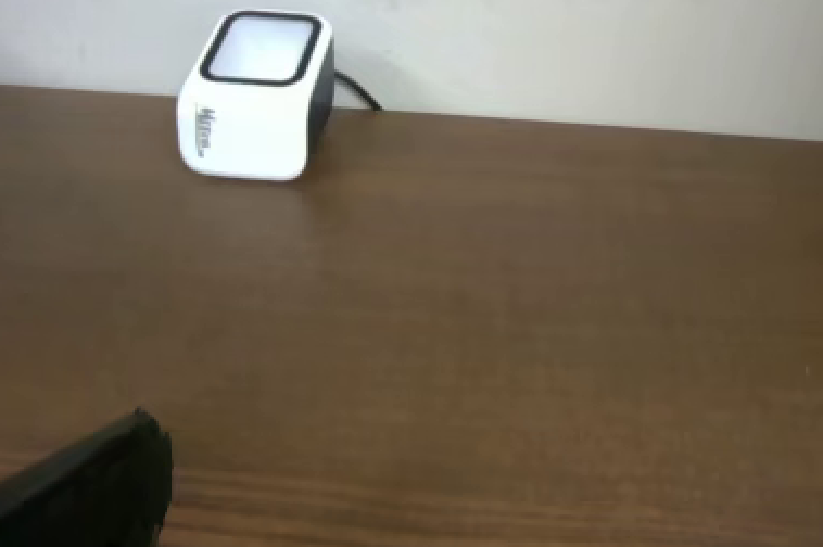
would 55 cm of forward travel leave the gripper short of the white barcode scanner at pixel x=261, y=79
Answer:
No
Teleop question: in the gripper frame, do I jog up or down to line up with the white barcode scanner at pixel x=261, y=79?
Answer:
Down
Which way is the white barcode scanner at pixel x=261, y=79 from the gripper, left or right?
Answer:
Left
